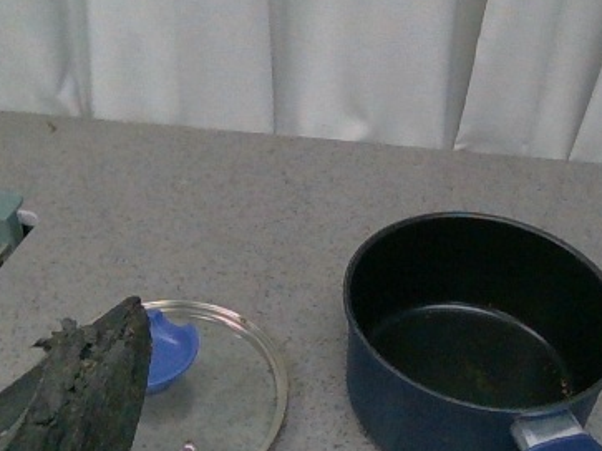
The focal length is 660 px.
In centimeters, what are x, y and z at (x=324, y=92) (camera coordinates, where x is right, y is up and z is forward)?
(2.5, 14.3, 70.3)

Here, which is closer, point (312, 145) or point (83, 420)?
point (83, 420)

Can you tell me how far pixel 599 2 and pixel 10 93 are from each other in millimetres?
630

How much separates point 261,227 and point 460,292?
19.2cm

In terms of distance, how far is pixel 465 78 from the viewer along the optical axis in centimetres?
66.3

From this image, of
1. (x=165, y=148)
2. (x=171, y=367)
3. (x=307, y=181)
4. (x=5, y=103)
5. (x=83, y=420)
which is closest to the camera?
(x=83, y=420)

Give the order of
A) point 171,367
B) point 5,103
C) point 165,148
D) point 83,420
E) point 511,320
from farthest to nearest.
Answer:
point 5,103 → point 165,148 → point 511,320 → point 171,367 → point 83,420

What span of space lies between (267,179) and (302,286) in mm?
163

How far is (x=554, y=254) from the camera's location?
0.435 m

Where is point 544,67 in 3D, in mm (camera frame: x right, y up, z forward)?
(245, 159, 641)

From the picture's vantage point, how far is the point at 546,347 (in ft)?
1.511

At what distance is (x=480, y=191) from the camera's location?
0.648 meters

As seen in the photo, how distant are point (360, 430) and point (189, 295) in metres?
0.176

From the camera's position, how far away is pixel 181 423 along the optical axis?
1.382 ft

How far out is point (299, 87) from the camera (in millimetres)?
708

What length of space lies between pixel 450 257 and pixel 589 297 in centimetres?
10.0

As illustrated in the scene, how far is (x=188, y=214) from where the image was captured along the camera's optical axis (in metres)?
0.607

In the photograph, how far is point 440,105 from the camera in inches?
26.68

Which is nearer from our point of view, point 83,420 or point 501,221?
point 83,420

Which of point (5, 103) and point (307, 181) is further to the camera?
point (5, 103)

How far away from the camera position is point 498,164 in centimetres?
68.6

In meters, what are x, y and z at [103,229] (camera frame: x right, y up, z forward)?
(-0.170, -0.003, 0.592)

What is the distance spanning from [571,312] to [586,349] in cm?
2.7
